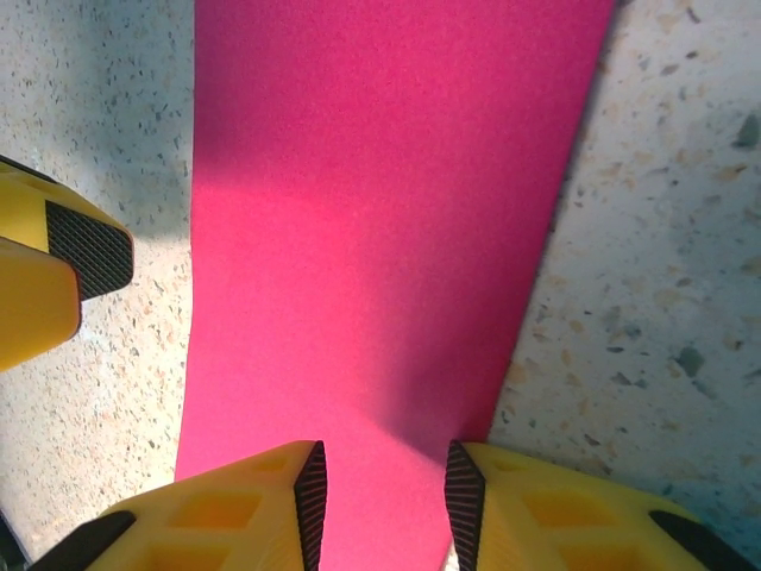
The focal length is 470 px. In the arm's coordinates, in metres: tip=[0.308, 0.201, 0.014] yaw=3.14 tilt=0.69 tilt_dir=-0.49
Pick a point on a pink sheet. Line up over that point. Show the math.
Pink sheet: pixel (384, 142)
Where the gripper would land: (413, 445)
Offset right in the image ≈ -0.005 m
Offset up in the image ≈ 0.064 m
Image right, in the arm's axes = (cos(yaw), sin(yaw)) = (cos(3.14), sin(3.14)) = (-1.000, 0.002)
Image up, in the arm's axes = (-sin(yaw), cos(yaw)) = (-0.002, -1.000)
Move = offset right × image right + offset up × image up = -0.005 × (-1.000, 0.002) + 0.064 × (-0.002, -1.000) = (0.005, -0.064) m
Target = tip + move = (0.308, 0.201) + (0.005, -0.064) = (0.313, 0.137) m
Length of the move = √(0.005² + (-0.064)²) = 0.064 m
Lined up before the move (within 0.02 m)? 0.064 ≥ 0.02, so no
